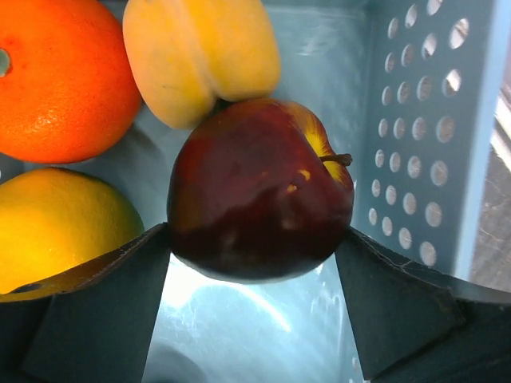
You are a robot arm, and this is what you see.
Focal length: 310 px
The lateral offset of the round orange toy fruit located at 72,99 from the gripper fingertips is 7.0 centimetres to the left.
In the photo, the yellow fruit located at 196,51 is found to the left of the gripper.
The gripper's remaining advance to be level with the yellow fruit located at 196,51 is 2.8 centimetres.
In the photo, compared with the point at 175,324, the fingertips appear higher.
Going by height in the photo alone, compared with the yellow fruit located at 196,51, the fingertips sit lower.
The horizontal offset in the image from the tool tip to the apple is 0.3 centimetres to the right.
